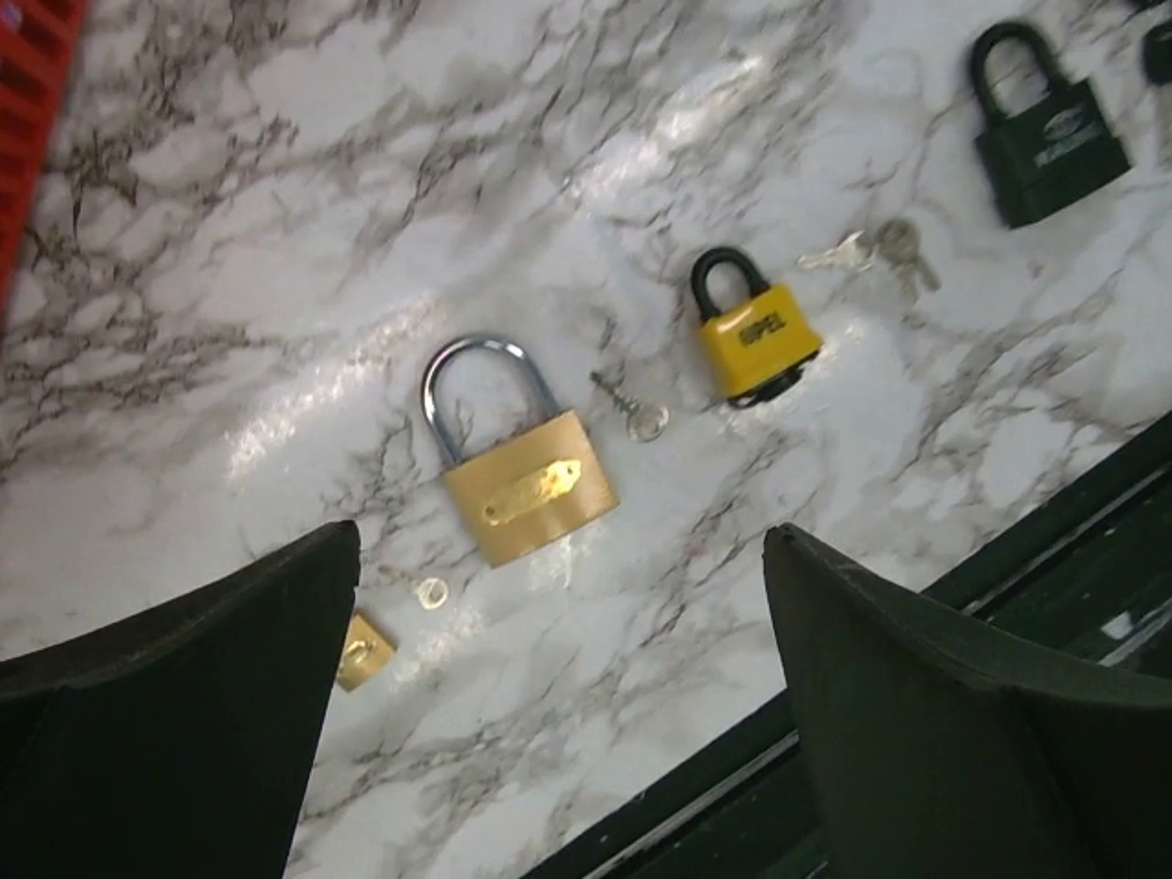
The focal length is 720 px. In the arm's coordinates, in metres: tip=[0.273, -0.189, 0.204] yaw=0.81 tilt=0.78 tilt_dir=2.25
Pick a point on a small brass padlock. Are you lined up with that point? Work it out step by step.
Small brass padlock: at (368, 651)
Where the gripper would land if lowered vertically: (528, 450)
Gap right in the picture ≈ -0.074 m
Gap up in the picture ≈ -0.092 m
Picture right, in the arm's axes = (cos(yaw), sin(yaw)) = (cos(0.81), sin(0.81)) = (0.689, 0.724)
Picture up, in the arm's axes = (-sin(yaw), cos(yaw)) = (-0.724, 0.689)
Move = gap right * picture right + gap up * picture up = -0.074 * (0.689, 0.724) + (-0.092) * (-0.724, 0.689) = (0.016, -0.117) m
New position = tip + move = (0.273, -0.189) + (0.016, -0.117) = (0.289, -0.306) m
Distance to move = sqrt(0.016^2 + (-0.117)^2) = 0.118 m
Lined up (within 0.02 m)? 0.118 >= 0.02, so no
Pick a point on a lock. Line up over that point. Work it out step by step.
Lock: at (539, 484)
Where the gripper would land if lowered vertically: (528, 450)
Gap right in the picture ≈ 0.005 m
Gap up in the picture ≈ -0.015 m
Picture right, in the arm's axes = (cos(yaw), sin(yaw)) = (cos(0.81), sin(0.81)) = (0.689, 0.724)
Picture up, in the arm's axes = (-sin(yaw), cos(yaw)) = (-0.724, 0.689)
Move = gap right * picture right + gap up * picture up = 0.005 * (0.689, 0.724) + (-0.015) * (-0.724, 0.689) = (0.014, -0.007) m
New position = tip + move = (0.273, -0.189) + (0.014, -0.007) = (0.287, -0.196) m
Distance to move = sqrt(0.014^2 + (-0.007)^2) = 0.016 m
Lined up already (within 0.02 m)? 0.016 < 0.02, so yes
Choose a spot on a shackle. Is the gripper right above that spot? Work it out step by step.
Shackle: at (495, 343)
Where the gripper would land if lowered vertically: (528, 450)
Gap right in the picture ≈ -0.014 m
Gap up in the picture ≈ 0.048 m
Picture right, in the arm's axes = (cos(yaw), sin(yaw)) = (cos(0.81), sin(0.81)) = (0.689, 0.724)
Picture up, in the arm's axes = (-sin(yaw), cos(yaw)) = (-0.724, 0.689)
Move = gap right * picture right + gap up * picture up = -0.014 * (0.689, 0.724) + 0.048 * (-0.724, 0.689) = (-0.044, 0.023) m
New position = tip + move = (0.273, -0.189) + (-0.044, 0.023) = (0.229, -0.166) m
Distance to move = sqrt((-0.044)^2 + 0.023^2) = 0.050 m
Lined up (within 0.02 m)? 0.050 >= 0.02, so no
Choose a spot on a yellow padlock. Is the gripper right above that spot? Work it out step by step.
Yellow padlock: at (759, 343)
Where the gripper would land if lowered vertically: (528, 450)
Gap right in the picture ≈ 0.100 m
Gap up in the picture ≈ 0.047 m
Picture right, in the arm's axes = (cos(yaw), sin(yaw)) = (cos(0.81), sin(0.81)) = (0.689, 0.724)
Picture up, in the arm's axes = (-sin(yaw), cos(yaw)) = (-0.724, 0.689)
Move = gap right * picture right + gap up * picture up = 0.100 * (0.689, 0.724) + 0.047 * (-0.724, 0.689) = (0.035, 0.105) m
New position = tip + move = (0.273, -0.189) + (0.035, 0.105) = (0.308, -0.084) m
Distance to move = sqrt(0.035^2 + 0.105^2) = 0.111 m
Lined up (within 0.02 m)? 0.111 >= 0.02, so no
